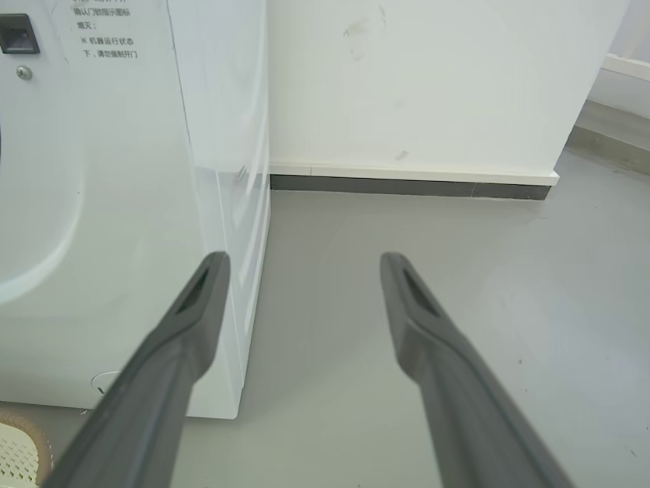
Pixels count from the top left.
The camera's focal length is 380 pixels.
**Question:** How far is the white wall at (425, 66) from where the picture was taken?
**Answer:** 784 millimetres

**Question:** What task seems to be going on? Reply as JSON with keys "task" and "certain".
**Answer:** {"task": "unclear; possibly something involving the white appliance", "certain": false}

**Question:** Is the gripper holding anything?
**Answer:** No, there is nothing between its jaws.

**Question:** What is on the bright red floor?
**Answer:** The floor is grey, not red.

